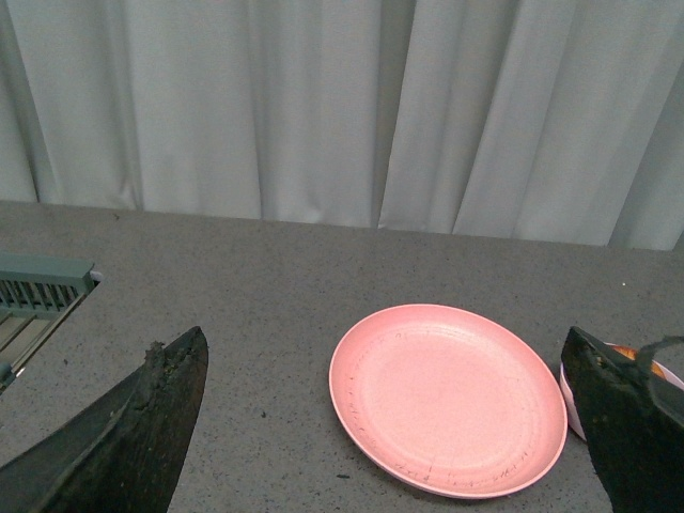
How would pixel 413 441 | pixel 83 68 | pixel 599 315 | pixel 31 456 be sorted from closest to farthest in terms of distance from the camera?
pixel 31 456
pixel 413 441
pixel 599 315
pixel 83 68

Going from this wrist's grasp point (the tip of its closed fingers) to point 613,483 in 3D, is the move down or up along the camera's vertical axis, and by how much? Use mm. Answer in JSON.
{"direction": "down", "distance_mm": 25}

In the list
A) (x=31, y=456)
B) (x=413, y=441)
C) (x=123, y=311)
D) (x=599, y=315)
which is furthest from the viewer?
(x=599, y=315)

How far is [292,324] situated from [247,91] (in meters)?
0.345

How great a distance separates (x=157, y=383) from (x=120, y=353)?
444 millimetres

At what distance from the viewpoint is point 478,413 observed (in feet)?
1.349

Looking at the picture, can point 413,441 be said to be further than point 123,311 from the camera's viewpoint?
No

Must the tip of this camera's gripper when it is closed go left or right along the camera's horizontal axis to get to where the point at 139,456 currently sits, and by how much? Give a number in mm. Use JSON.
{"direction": "left", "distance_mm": 44}

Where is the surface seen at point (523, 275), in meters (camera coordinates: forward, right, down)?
(0.634, 0.270, 0.019)

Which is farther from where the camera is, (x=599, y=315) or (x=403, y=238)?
(x=403, y=238)

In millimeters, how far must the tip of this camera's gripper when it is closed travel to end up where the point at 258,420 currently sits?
334

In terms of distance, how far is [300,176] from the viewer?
0.692 metres

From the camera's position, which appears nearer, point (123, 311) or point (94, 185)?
point (123, 311)

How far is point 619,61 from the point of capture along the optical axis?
0.561 m

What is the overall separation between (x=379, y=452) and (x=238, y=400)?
145 millimetres

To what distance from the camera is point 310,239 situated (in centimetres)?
68.2

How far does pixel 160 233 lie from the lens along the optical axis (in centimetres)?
67.5

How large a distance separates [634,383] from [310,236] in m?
0.627

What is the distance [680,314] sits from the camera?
22.69 inches

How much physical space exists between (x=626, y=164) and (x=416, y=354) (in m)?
0.464

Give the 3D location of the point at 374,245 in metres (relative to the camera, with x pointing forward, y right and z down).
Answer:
(0.680, 0.052, -0.028)

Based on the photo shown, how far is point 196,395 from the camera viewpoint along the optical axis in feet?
0.299

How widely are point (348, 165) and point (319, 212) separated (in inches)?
4.00

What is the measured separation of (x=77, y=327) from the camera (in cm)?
49.4

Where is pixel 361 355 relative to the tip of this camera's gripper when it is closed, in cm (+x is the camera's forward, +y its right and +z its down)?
(35.6, 1.1, 8.1)

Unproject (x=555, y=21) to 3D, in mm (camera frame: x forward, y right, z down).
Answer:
(534, 270, -305)

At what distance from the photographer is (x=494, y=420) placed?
40.5 centimetres
